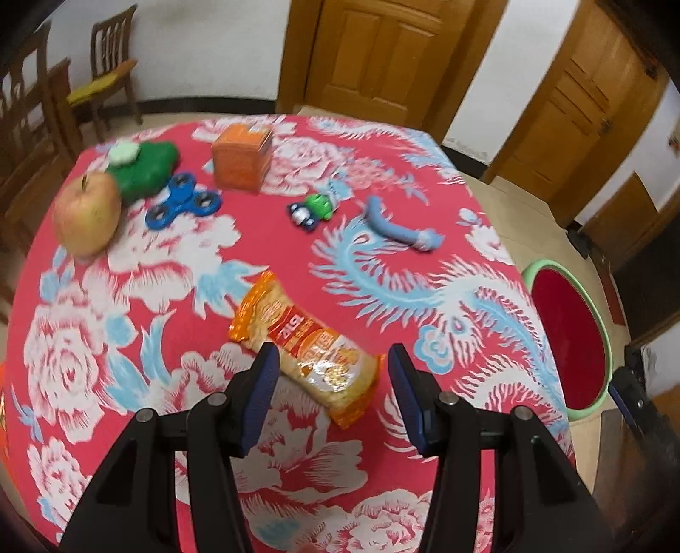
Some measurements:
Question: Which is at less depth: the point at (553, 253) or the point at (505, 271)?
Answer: point at (505, 271)

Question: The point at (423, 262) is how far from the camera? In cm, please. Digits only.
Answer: 21.7

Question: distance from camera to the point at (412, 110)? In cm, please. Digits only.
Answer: 132.6

